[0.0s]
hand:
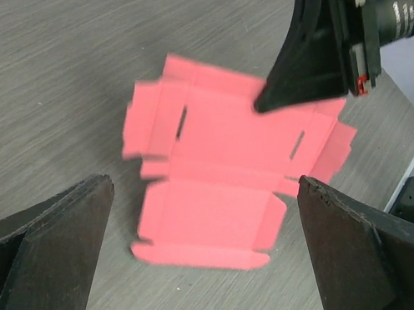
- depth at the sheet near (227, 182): 354 millimeters
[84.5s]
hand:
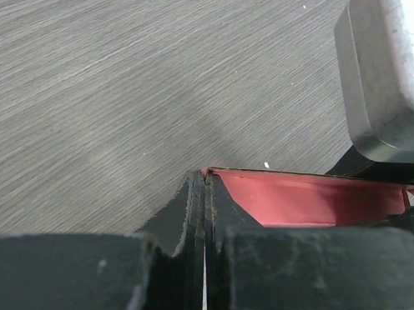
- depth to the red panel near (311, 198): 174 millimeters
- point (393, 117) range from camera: 62 millimeters
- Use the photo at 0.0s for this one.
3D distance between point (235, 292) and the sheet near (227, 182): 147 millimeters
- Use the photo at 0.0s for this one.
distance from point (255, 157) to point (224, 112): 62 millimeters
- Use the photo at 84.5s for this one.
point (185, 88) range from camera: 262 millimeters
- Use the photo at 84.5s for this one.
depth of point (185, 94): 260 millimeters
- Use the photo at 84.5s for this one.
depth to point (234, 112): 267 millimeters
